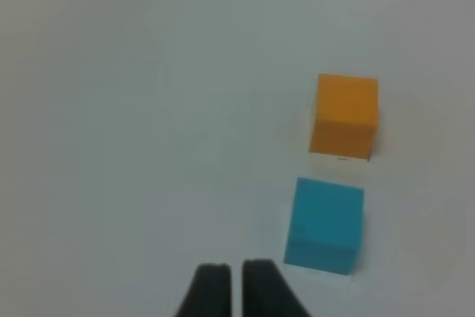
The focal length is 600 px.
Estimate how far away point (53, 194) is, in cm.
40.4
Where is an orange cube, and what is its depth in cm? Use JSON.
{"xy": [345, 123], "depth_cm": 39.3}
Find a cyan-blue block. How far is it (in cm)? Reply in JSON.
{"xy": [325, 228], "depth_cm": 35.1}
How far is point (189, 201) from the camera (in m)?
0.401
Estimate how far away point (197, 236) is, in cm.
38.6
